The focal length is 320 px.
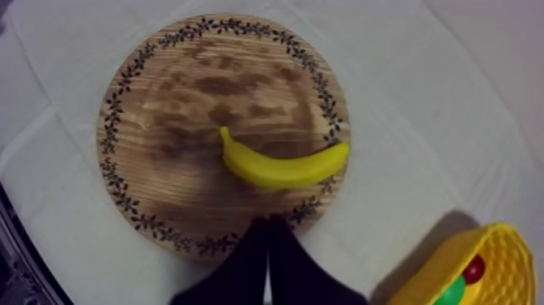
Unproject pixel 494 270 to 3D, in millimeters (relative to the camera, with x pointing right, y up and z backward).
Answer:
(308, -168, -355)

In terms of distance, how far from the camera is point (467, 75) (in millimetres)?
428

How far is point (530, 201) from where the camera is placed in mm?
417

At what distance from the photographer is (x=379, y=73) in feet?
1.314

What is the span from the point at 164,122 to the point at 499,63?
54.6 centimetres

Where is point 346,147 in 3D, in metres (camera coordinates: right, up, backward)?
(0.072, 0.007, -0.344)

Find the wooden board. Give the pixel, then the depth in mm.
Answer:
(162, 122), 348 mm

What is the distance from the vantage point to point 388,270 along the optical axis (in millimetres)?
363

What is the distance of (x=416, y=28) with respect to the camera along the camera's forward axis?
1.393ft

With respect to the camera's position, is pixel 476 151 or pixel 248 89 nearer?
pixel 248 89

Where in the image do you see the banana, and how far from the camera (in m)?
(283,169), 0.323 m

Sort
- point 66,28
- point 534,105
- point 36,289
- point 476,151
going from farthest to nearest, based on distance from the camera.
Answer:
point 534,105 → point 476,151 → point 66,28 → point 36,289

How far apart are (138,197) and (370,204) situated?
273 mm

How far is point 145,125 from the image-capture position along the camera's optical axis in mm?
344

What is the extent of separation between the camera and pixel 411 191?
0.383 m

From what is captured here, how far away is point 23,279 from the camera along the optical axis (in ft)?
0.936

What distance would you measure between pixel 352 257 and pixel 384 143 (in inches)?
5.79

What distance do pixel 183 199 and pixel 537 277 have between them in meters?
0.613
